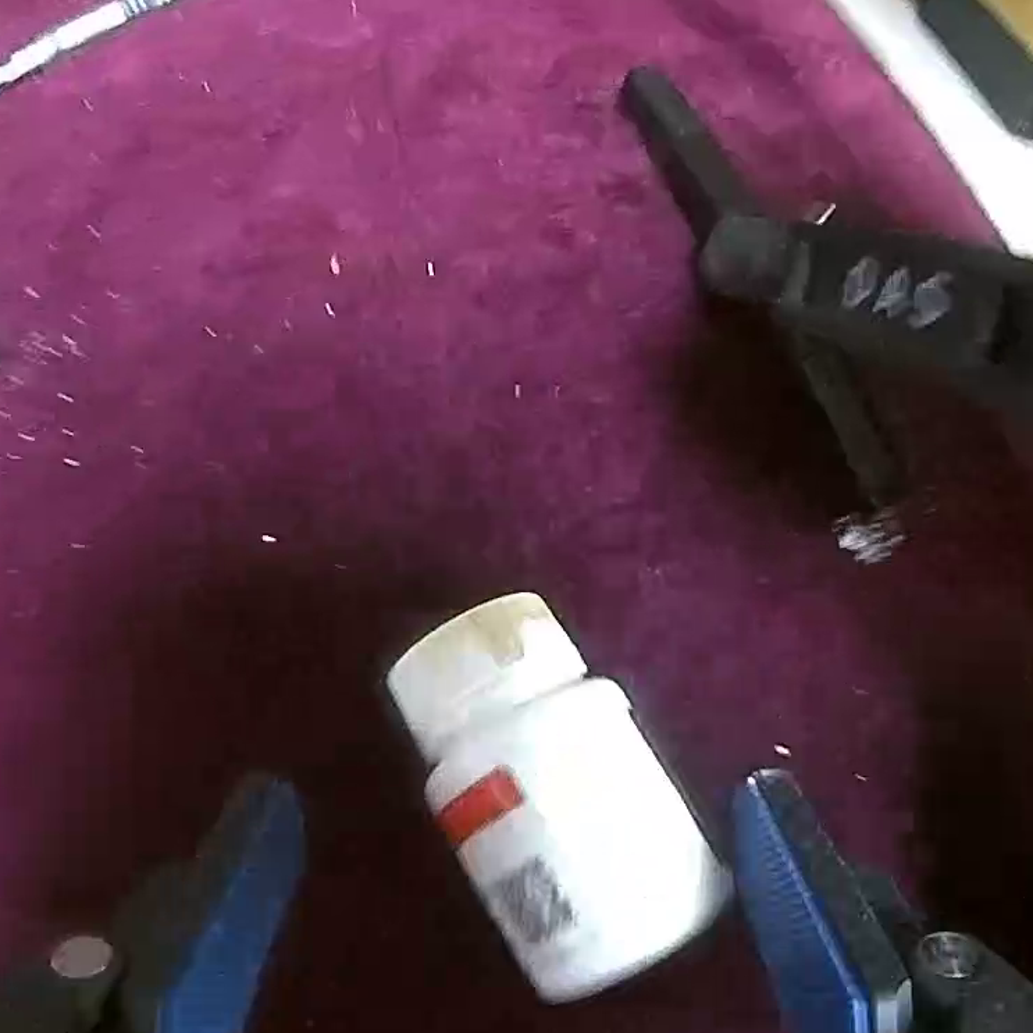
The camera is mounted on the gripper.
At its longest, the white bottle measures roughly 2.3 inches.
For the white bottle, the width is 1.2 inches.
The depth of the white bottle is 4.5 inches.
